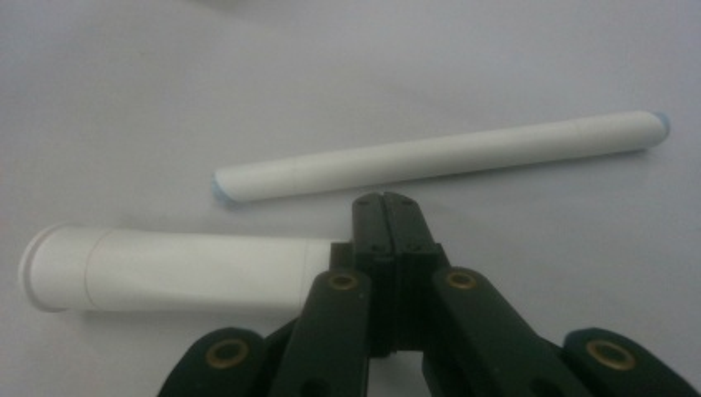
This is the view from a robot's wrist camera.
check: width of the thin pen < 2.2cm? Yes or no?
yes
Along whichever side is longest, how long is the thin pen? A rough figure will do.
14cm
Give me the depth of the thin pen. A rough figure will do.
11cm
For the log: distance between the thin pen @ (438, 157) and the thicker tube @ (167, 270)? A rough figure will do.
9cm
